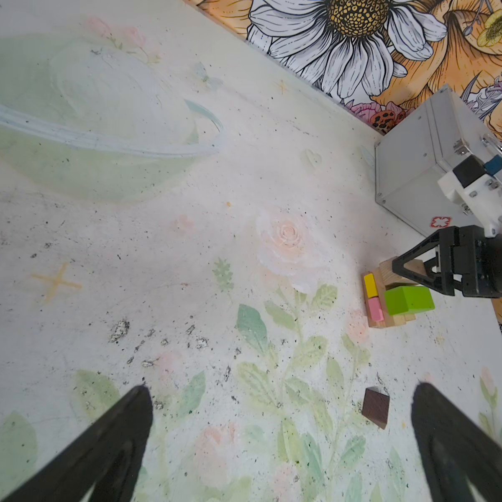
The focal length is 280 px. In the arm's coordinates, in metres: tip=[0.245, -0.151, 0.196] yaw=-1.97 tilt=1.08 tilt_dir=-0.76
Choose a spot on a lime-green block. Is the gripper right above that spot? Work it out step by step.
Lime-green block: at (407, 298)
Where the gripper would land: (156, 407)
Error right in the picture ≈ 0.253 m
Error up in the picture ≈ 0.108 m
Picture right, in the arm's axes = (cos(yaw), sin(yaw)) = (cos(-1.97), sin(-1.97)) = (-0.389, -0.921)
Picture up, in the arm's axes = (-sin(yaw), cos(yaw)) = (0.921, -0.389)
Move = error right × picture right + error up × picture up = 0.253 × (-0.389, -0.921) + 0.108 × (0.921, -0.389) = (0.001, -0.275) m
Target = tip + move = (0.245, -0.151) + (0.001, -0.275) = (0.246, -0.426) m
Distance to move = √(0.001² + (-0.275)²) = 0.275 m
Lined up (within 0.02 m)? 0.275 ≥ 0.02, so no
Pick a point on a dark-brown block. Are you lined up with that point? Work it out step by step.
Dark-brown block: at (376, 401)
Where the gripper would land: (156, 407)
Error right in the picture ≈ 0.250 m
Error up in the picture ≈ 0.004 m
Picture right, in the arm's axes = (cos(yaw), sin(yaw)) = (cos(-1.97), sin(-1.97)) = (-0.389, -0.921)
Picture up, in the arm's axes = (-sin(yaw), cos(yaw)) = (0.921, -0.389)
Move = error right × picture right + error up × picture up = 0.250 × (-0.389, -0.921) + 0.004 × (0.921, -0.389) = (-0.094, -0.232) m
Target = tip + move = (0.245, -0.151) + (-0.094, -0.232) = (0.151, -0.383) m
Distance to move = √((-0.094)² + (-0.232)²) = 0.250 m
Lined up (within 0.02 m)? 0.250 ≥ 0.02, so no
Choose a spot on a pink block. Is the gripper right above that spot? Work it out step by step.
Pink block: at (376, 311)
Where the gripper would land: (156, 407)
Error right in the picture ≈ 0.255 m
Error up in the picture ≈ 0.106 m
Picture right, in the arm's axes = (cos(yaw), sin(yaw)) = (cos(-1.97), sin(-1.97)) = (-0.389, -0.921)
Picture up, in the arm's axes = (-sin(yaw), cos(yaw)) = (0.921, -0.389)
Move = error right × picture right + error up × picture up = 0.255 × (-0.389, -0.921) + 0.106 × (0.921, -0.389) = (-0.002, -0.276) m
Target = tip + move = (0.245, -0.151) + (-0.002, -0.276) = (0.243, -0.427) m
Distance to move = √((-0.002)² + (-0.276)²) = 0.276 m
Lined up (within 0.02 m)? 0.276 ≥ 0.02, so no
